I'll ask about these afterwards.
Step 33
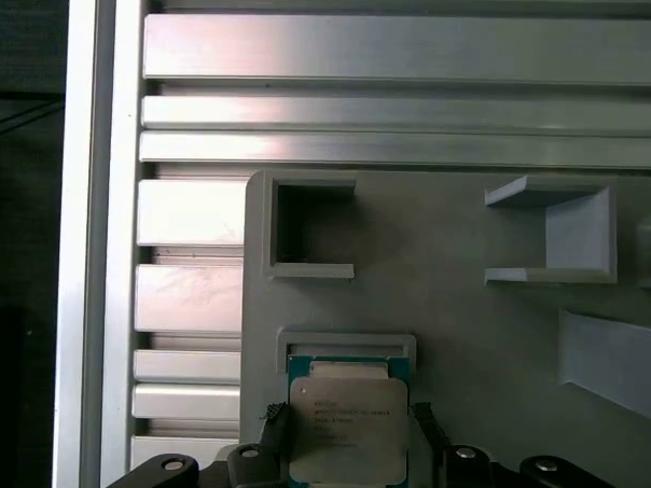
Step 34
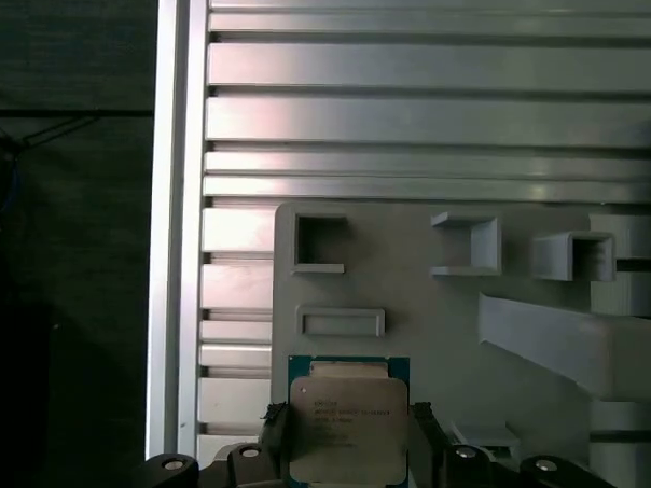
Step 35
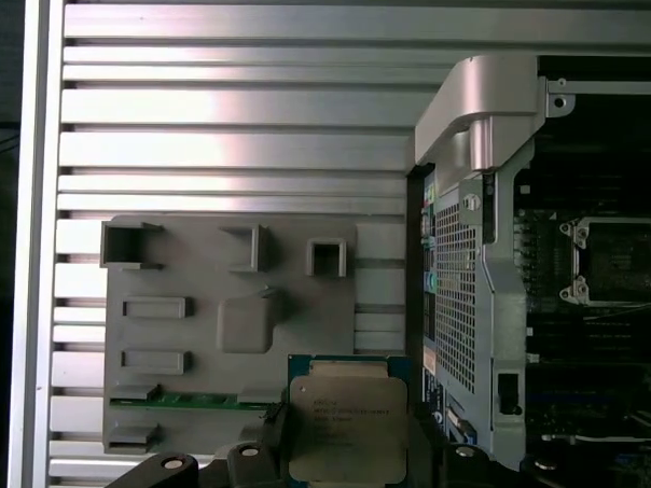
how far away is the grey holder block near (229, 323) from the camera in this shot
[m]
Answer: about 0.23 meters
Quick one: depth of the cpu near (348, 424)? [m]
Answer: about 0.15 meters
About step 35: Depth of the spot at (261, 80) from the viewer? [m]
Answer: about 0.39 meters
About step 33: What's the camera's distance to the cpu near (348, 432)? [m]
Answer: about 0.15 meters
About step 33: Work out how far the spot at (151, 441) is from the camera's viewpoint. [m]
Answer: about 0.19 meters
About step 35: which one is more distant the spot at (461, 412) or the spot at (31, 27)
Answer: the spot at (31, 27)
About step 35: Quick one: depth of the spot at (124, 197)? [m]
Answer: about 0.38 meters
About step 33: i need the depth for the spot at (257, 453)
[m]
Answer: about 0.11 meters
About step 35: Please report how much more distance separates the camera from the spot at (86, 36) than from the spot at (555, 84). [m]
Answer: about 0.18 meters
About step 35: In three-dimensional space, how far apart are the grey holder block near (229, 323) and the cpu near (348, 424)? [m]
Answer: about 0.10 meters
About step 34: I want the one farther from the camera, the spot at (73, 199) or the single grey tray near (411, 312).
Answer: the spot at (73, 199)
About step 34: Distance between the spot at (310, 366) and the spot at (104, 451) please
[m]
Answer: about 1.23 meters
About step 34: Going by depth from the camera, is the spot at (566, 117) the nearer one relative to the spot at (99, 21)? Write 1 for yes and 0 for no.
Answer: 1
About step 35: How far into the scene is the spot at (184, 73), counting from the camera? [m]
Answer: about 0.39 meters
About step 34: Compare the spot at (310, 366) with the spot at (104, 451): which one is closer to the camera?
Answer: the spot at (310, 366)
